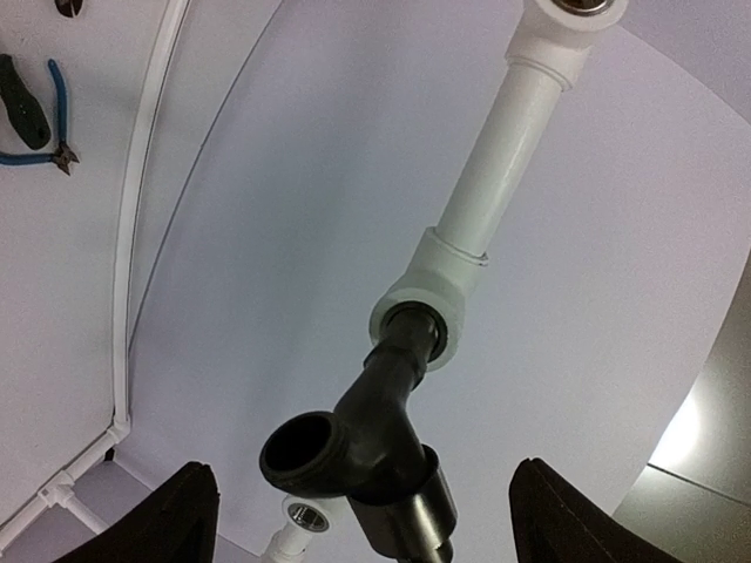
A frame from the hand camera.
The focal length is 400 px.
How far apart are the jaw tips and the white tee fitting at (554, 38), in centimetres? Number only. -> 16.8
